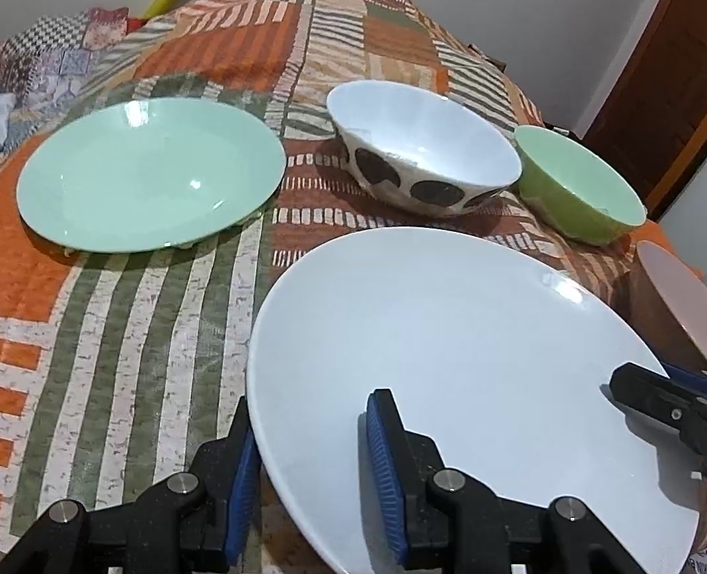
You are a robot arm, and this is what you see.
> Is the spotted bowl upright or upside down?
The spotted bowl is upright.
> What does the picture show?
Black gripper fingers with blue pads are at a large white plate, with a mint green plate and several bowls behind it on a patterned patchwork cover.
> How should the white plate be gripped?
Gently but firmly by its rim
> From where this photo was taken, how far away is pixel (505,24)? A rough figure will do.
From where the picture was taken, pixel (505,24) is about 1.51 metres away.
